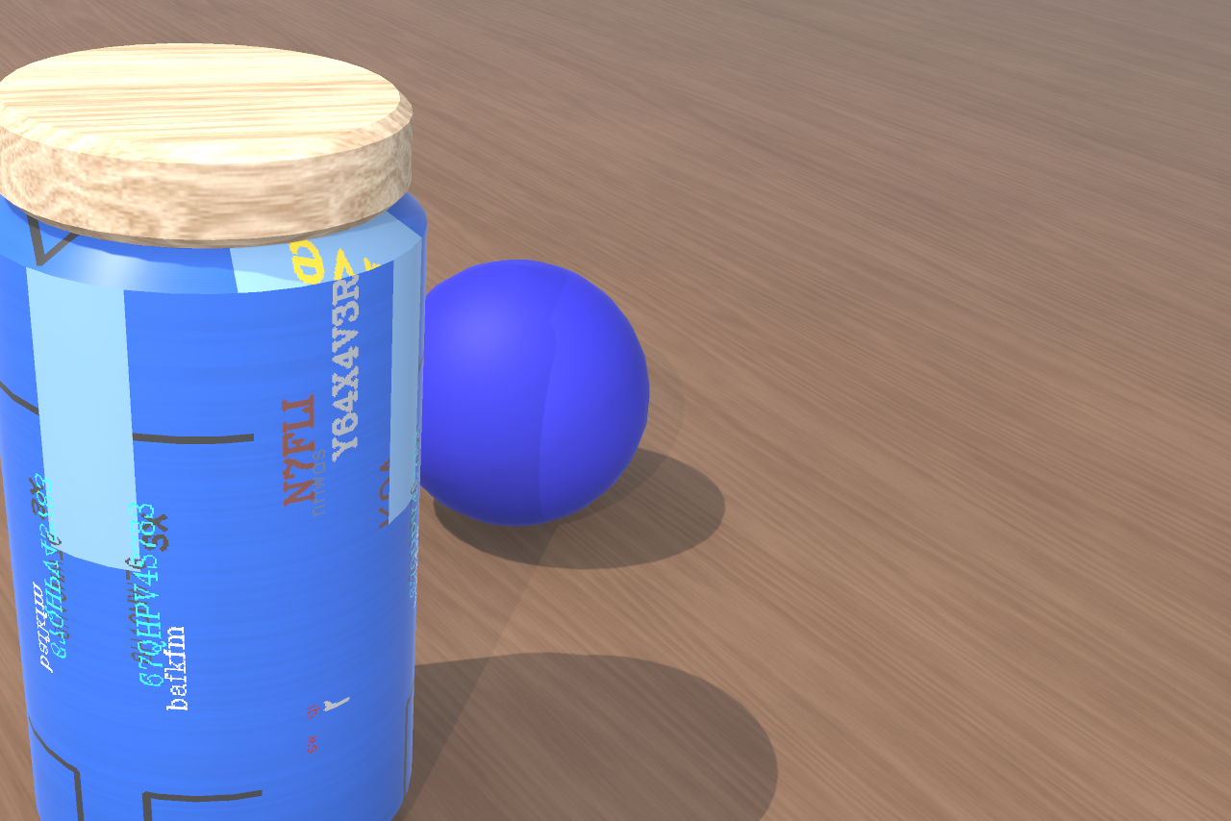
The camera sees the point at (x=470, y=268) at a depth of 38.4 centimetres.
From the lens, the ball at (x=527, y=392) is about 35.9 centimetres away.
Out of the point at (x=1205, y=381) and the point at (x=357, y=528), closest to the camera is the point at (x=357, y=528).
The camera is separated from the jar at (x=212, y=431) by 22.8 centimetres.
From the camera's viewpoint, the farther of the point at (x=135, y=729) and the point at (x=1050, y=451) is the point at (x=1050, y=451).
